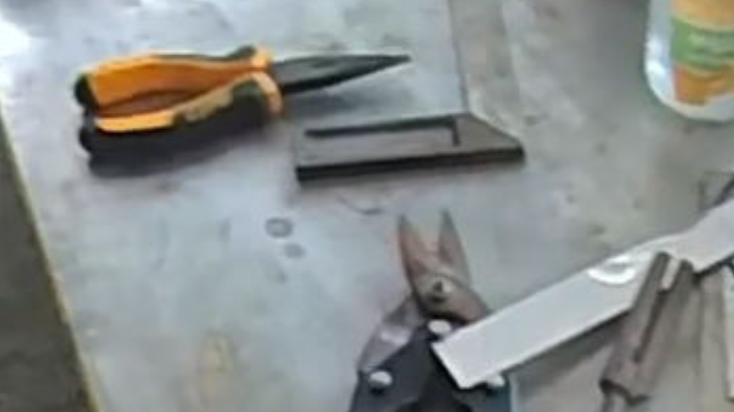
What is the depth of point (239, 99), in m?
0.720
